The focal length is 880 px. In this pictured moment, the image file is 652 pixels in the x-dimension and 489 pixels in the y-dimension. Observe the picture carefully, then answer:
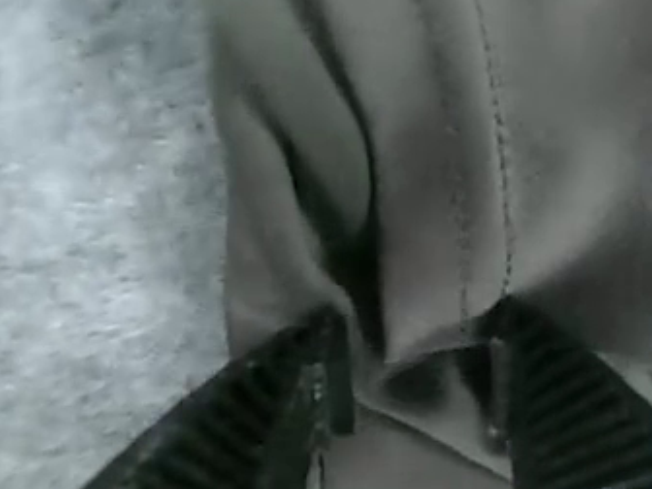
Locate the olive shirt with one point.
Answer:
(586, 49)

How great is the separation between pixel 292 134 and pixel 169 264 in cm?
3.5

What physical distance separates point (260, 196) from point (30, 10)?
38 mm

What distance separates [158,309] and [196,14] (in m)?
0.049

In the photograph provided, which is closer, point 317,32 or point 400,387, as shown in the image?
point 317,32

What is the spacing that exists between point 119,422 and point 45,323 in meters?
0.024

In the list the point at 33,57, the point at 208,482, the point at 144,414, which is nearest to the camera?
the point at 208,482

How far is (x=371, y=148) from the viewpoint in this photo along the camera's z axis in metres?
0.117

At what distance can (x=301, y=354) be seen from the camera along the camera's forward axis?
0.122 m

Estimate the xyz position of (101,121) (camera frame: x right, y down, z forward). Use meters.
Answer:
(-0.031, -0.017, 0.127)

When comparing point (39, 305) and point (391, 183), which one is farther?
point (39, 305)

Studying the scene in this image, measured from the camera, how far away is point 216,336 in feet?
0.496

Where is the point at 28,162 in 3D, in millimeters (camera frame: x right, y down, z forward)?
(-41, -12, 127)

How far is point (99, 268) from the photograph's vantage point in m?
0.139

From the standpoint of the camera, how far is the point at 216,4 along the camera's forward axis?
0.112 metres

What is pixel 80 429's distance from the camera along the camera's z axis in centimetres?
15.4

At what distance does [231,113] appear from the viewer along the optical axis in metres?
0.119

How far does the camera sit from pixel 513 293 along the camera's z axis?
127 millimetres
